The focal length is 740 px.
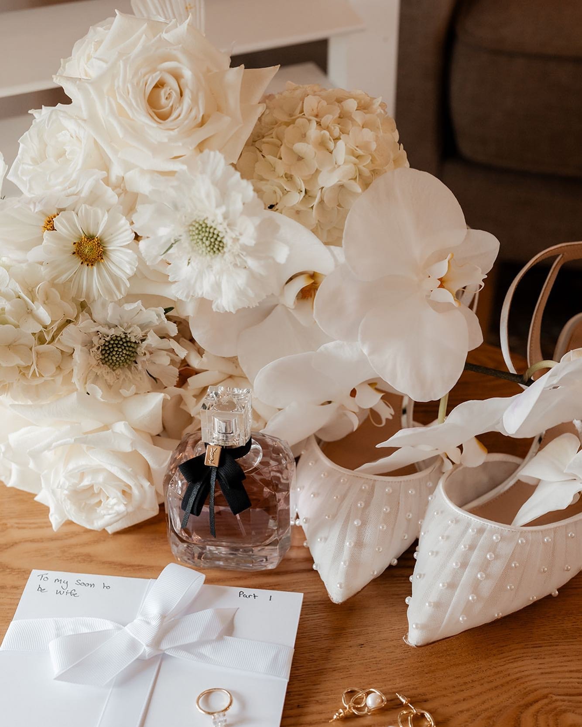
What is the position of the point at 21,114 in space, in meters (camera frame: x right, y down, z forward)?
(-0.36, -0.34, 1.00)

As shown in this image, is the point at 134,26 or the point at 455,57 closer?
the point at 134,26

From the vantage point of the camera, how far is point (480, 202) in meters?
1.65

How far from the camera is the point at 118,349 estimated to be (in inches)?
23.4

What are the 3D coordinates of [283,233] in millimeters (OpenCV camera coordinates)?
(-5, -96, 544)

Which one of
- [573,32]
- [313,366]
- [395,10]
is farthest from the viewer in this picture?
[395,10]

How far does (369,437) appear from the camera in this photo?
73cm

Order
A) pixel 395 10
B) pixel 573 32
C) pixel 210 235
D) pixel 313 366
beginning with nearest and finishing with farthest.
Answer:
pixel 210 235, pixel 313 366, pixel 573 32, pixel 395 10

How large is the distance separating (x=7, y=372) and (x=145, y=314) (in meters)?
0.11

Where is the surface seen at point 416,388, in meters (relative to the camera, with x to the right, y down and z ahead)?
(0.09, 0.02, 0.51)

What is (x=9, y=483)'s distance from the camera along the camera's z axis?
679 millimetres

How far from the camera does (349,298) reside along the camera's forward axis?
512 mm

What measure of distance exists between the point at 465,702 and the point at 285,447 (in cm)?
24

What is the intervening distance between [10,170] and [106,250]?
4.8 inches

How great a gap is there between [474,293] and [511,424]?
7.8 inches

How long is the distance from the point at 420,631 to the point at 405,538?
0.27 ft

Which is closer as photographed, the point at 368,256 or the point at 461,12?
the point at 368,256

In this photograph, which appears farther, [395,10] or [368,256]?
[395,10]

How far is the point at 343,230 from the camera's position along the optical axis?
592 mm

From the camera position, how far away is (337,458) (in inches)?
27.9

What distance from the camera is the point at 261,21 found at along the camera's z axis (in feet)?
3.45

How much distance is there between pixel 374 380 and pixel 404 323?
0.38ft

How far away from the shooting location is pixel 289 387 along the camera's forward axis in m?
0.58
